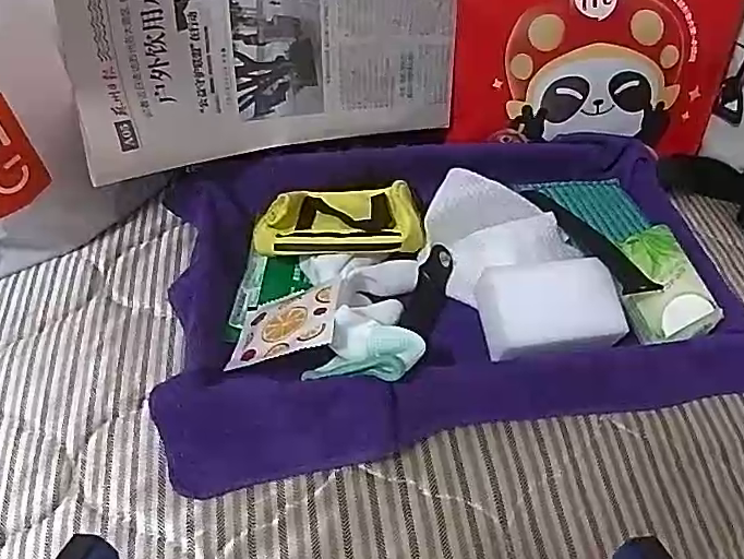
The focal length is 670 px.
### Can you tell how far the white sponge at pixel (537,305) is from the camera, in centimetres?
36.9 cm.

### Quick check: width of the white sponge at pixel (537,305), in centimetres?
Probably around 5.0 cm.

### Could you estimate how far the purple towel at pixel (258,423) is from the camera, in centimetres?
Roughly 33.8 cm from the viewpoint.

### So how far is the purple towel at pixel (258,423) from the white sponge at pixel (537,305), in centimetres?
Somewhere around 16.7 cm.

